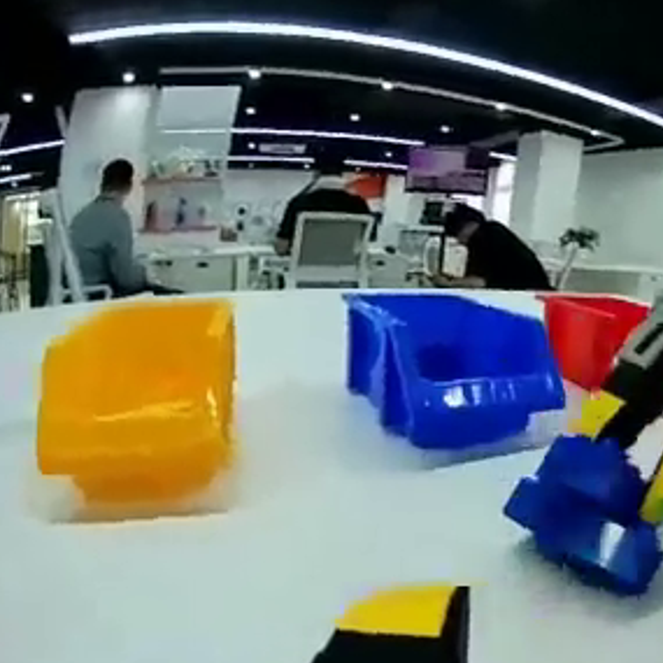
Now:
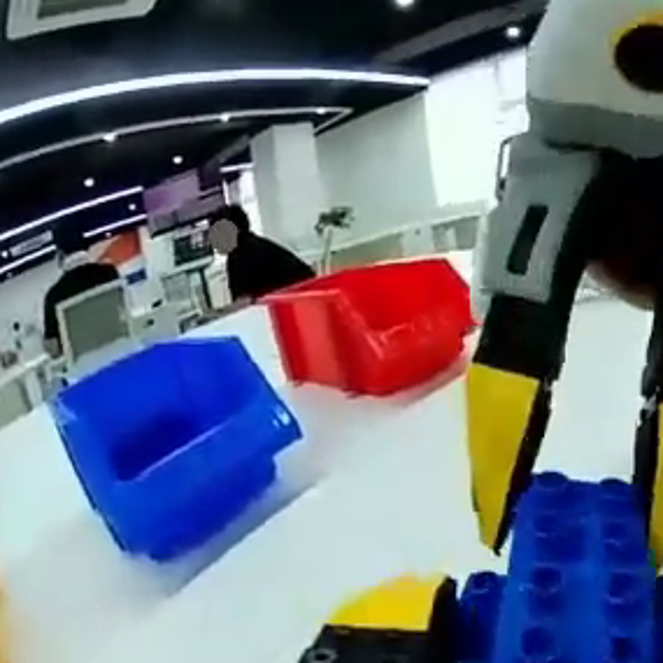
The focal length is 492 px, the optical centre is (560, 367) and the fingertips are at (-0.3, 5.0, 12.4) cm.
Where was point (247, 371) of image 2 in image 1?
[541, 347]
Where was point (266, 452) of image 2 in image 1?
[529, 408]
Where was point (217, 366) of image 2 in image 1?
[511, 333]
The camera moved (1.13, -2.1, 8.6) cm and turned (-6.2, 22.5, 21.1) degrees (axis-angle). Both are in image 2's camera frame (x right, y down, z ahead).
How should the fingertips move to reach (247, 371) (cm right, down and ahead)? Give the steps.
Same point in image 1: (541, 347)
Lens distortion: too large to triangulate
Estimated depth ≈ 21.9 cm
Right of the camera ≈ -16.3 cm
Down from the camera ≈ 0.2 cm
Offset = (right, down, depth) - fingertips = (-16.3, 0.2, 21.9) - (-0.3, 5.0, 12.4) = (-16.0, -4.8, 9.5) cm
Between the fingers? no
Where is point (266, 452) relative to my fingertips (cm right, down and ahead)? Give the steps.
Same point in image 1: (529, 408)
Lens distortion: too large to triangulate
Estimated depth ≈ 20.5 cm
Right of the camera ≈ -14.2 cm
Down from the camera ≈ 4.1 cm
Offset = (right, down, depth) - fingertips = (-14.2, 4.1, 20.5) - (-0.3, 5.0, 12.4) = (-13.9, -0.9, 8.1) cm
Between the fingers? no
